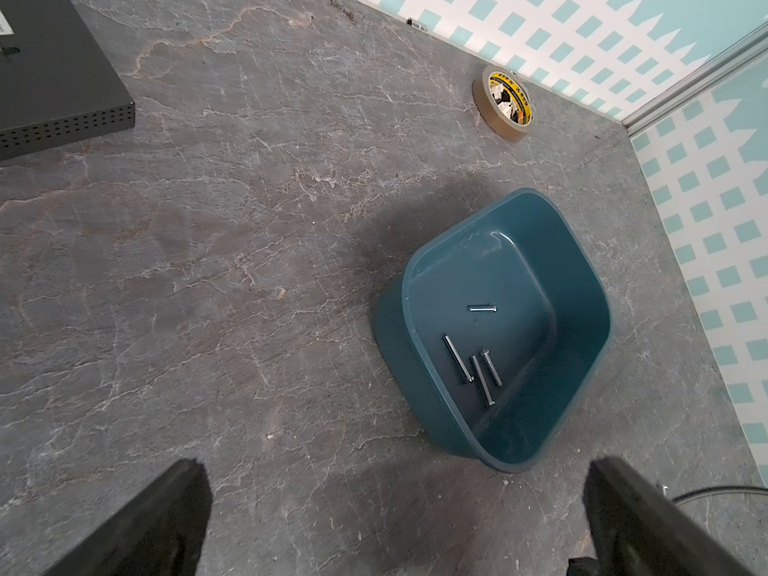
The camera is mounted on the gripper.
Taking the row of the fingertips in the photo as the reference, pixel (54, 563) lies below it.
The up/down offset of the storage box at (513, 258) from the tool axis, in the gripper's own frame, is 0.11 meters down.
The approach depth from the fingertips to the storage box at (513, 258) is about 0.33 meters.
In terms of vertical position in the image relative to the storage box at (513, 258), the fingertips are further down.
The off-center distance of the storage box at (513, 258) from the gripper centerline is 0.14 meters right.
